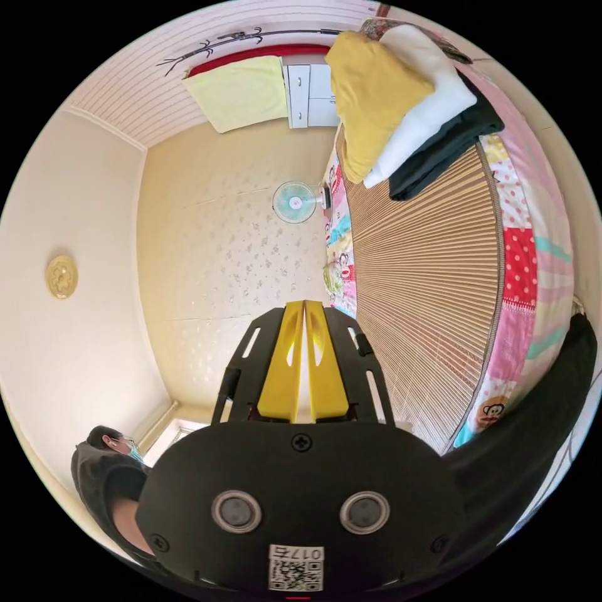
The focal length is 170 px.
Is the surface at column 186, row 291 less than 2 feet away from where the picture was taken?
No.
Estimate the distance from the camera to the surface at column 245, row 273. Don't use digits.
Six feet.
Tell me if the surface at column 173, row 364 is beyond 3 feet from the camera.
Yes.
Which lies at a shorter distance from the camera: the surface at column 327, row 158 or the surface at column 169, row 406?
The surface at column 327, row 158.
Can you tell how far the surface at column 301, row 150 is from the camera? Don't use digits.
Five feet.
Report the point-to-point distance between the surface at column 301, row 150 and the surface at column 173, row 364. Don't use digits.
Ten feet.
